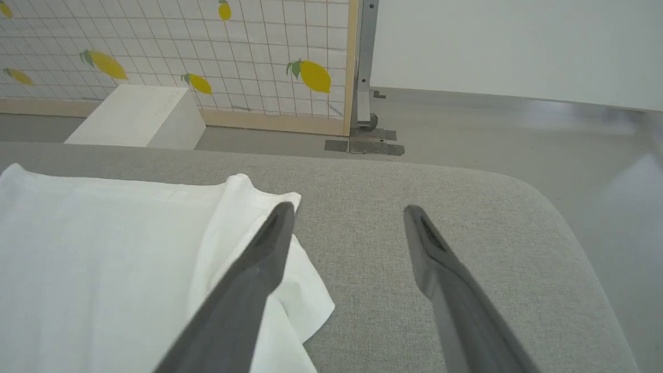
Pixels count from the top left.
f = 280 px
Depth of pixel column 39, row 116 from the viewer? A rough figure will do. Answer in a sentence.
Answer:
Pixel column 39, row 116 sits about 989mm away.
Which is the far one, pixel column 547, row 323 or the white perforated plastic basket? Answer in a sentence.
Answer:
I don't see the white perforated plastic basket anywhere in the frame.
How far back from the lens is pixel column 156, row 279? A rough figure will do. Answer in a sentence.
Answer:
I'd say 240mm.
